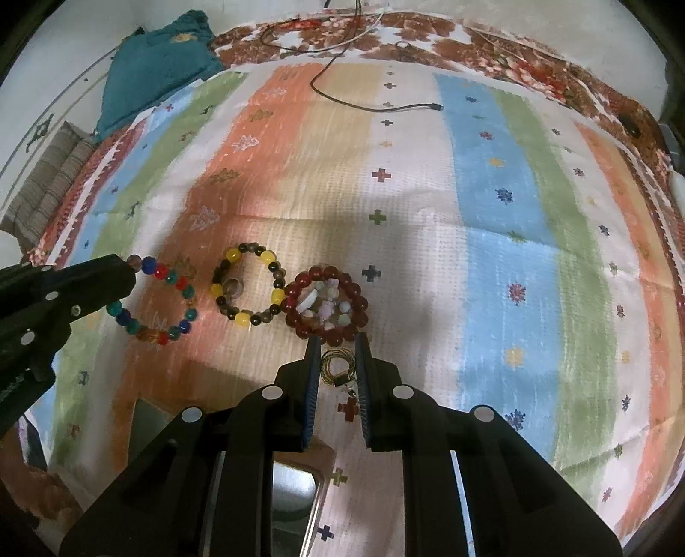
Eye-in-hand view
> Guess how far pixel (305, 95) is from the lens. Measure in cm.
34.8 cm
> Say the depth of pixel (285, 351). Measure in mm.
205 mm
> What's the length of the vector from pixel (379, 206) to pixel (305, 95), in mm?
266 mm
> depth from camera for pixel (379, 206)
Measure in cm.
24.9 cm
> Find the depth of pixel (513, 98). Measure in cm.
34.5 cm
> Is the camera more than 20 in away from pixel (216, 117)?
No
